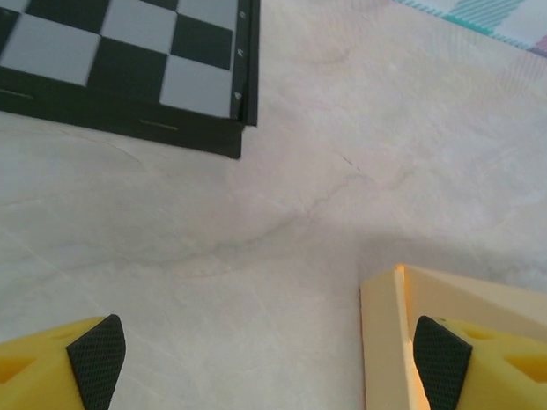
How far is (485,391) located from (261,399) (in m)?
0.151

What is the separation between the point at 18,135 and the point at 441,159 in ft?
1.117

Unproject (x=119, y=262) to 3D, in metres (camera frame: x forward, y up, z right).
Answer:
(0.191, -0.032, -0.086)

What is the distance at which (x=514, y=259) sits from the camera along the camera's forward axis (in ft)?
1.028

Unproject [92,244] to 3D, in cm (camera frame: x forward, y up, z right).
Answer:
(19.0, -2.2, -10.1)

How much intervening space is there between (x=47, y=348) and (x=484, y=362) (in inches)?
3.40

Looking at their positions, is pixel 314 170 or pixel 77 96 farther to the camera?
pixel 314 170

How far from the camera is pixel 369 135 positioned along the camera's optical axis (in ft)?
1.021

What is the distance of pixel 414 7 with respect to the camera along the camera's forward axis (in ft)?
1.558

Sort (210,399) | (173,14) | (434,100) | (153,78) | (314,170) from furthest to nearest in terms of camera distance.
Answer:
(434,100) → (314,170) → (173,14) → (153,78) → (210,399)

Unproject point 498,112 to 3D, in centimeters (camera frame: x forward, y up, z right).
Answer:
(41.2, 11.0, 26.8)

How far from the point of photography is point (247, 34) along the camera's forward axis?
0.811 feet

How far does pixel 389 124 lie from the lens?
0.328 m

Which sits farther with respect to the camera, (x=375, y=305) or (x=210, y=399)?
(x=375, y=305)

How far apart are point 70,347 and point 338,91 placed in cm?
30.2

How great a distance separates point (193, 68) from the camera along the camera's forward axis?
0.707ft

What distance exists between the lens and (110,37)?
0.665ft

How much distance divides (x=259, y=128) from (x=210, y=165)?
0.055 meters

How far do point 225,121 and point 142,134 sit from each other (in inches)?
2.24

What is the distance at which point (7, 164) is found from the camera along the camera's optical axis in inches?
7.49

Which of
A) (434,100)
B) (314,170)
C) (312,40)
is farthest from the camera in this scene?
(434,100)

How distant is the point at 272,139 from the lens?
26.8 cm

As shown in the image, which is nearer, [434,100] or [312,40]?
[312,40]
